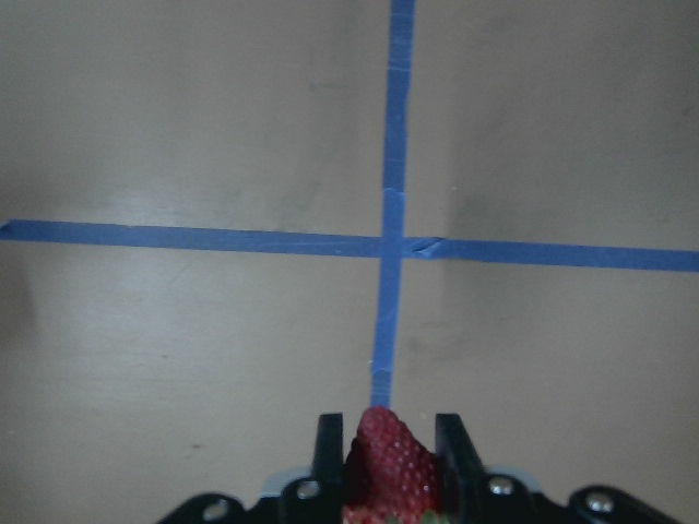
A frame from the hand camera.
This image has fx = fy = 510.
Question: What depth would a depth sensor at the camera report for the spot at pixel 659,62?
Answer: It's roughly 21.2 centimeters from the lens.

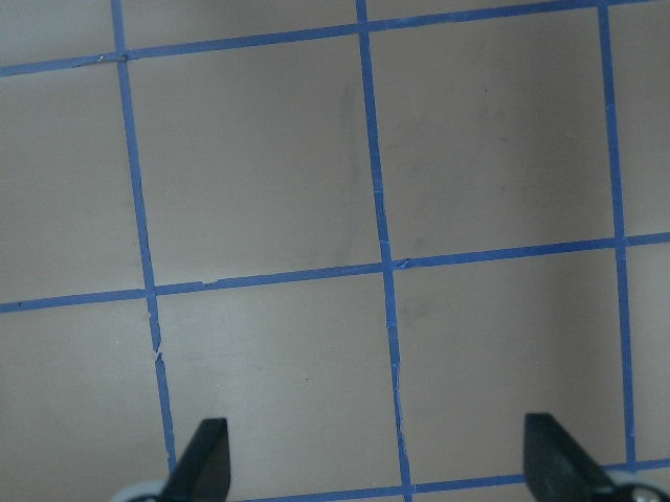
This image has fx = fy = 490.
Question: What depth would a depth sensor at the camera report for the spot at pixel 501,149?
Answer: It's roughly 48.2 centimeters from the lens.

